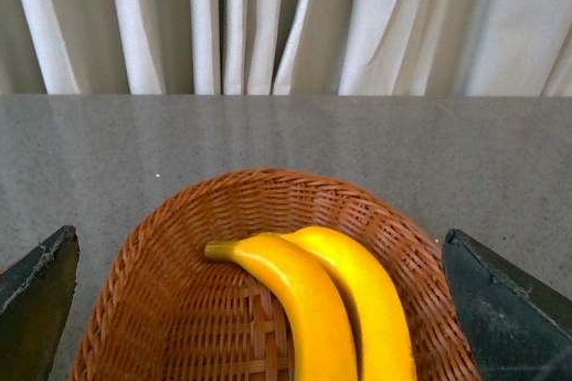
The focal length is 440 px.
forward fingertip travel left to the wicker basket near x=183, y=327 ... 136 millimetres
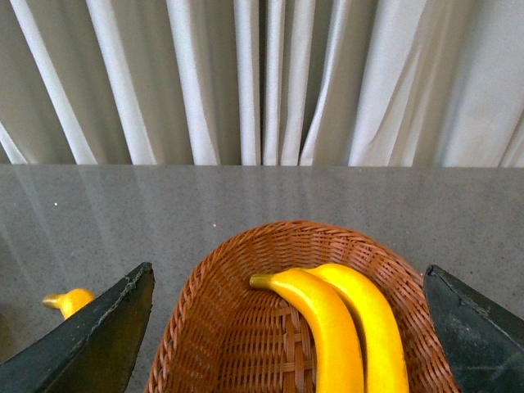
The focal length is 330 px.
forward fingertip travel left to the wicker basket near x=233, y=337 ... 136 millimetres
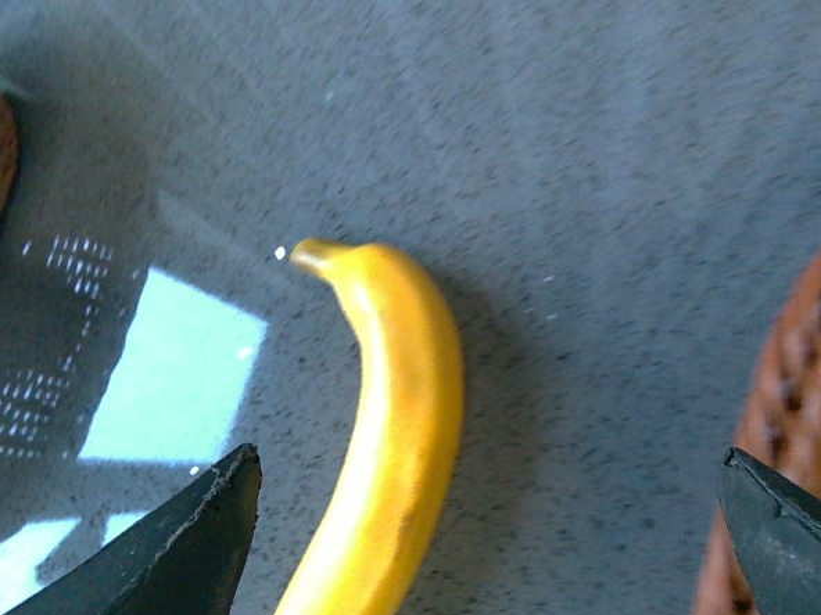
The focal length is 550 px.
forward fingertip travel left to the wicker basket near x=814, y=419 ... 33 millimetres
